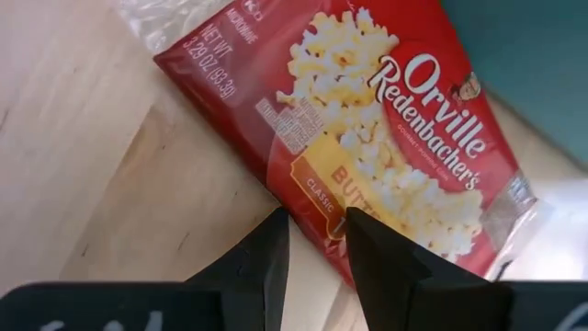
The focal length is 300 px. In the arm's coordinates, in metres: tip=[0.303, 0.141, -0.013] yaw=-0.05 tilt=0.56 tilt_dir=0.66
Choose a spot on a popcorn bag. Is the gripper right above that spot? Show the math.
Popcorn bag: at (332, 83)
Where the gripper would land: (320, 217)
Error right in the image ~ -0.002 m
Error up in the image ~ 0.046 m
Image right, in the arm's axes = (cos(yaw), sin(yaw)) = (cos(-0.05), sin(-0.05)) = (0.999, -0.050)
Image up, in the arm's axes = (-sin(yaw), cos(yaw)) = (0.050, 0.999)
Move = error right * image right + error up * image up = -0.002 * (0.999, -0.050) + 0.046 * (0.050, 0.999) = (0.000, 0.046) m
New position = tip + move = (0.303, 0.141) + (0.000, 0.046) = (0.303, 0.187) m
Length of the move = sqrt(0.000**2 + 0.046**2) = 0.046 m
Lined up (within 0.02 m)? 0.046 >= 0.02, so no
